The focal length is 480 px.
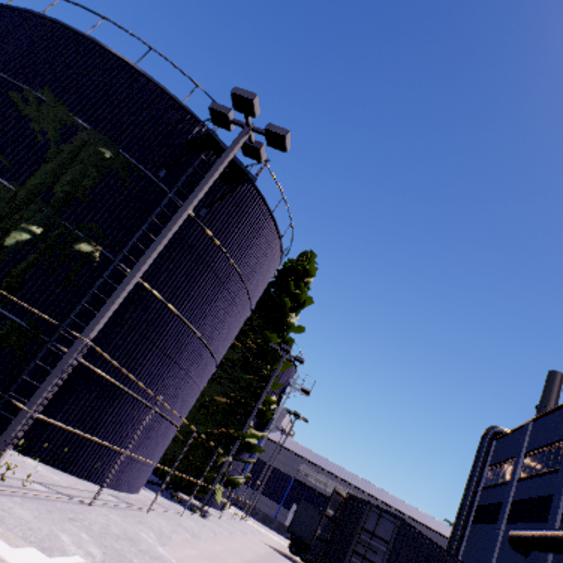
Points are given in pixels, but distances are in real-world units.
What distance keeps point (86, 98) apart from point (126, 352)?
8.81 metres

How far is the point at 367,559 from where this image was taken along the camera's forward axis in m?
14.2

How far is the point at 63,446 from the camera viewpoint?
15771 mm

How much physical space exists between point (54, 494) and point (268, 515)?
52.1 m

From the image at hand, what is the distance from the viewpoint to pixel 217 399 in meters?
29.4

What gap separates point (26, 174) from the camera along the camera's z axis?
50.2 feet

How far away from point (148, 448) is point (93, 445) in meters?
3.16

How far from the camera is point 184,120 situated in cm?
1775

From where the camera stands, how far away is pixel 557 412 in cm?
2995

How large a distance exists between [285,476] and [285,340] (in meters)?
37.0

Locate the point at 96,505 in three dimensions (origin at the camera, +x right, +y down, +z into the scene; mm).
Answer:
(-5004, 6053, 13948)

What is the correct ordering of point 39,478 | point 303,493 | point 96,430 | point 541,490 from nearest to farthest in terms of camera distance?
point 39,478 → point 96,430 → point 541,490 → point 303,493

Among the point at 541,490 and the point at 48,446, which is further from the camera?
the point at 541,490

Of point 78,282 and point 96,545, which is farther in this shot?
point 78,282

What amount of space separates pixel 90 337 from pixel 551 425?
98.5 ft

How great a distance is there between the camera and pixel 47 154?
15.6 m

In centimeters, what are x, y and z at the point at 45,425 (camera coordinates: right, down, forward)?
(-704, 427, 1526)

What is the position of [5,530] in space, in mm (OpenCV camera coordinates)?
(-4516, 4059, 8521)

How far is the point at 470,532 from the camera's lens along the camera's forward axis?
37648mm

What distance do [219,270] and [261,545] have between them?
2071 cm

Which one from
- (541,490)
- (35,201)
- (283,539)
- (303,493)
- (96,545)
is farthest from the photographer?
(303,493)

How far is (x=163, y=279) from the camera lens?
17.5 meters

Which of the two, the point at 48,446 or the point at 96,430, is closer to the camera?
the point at 48,446
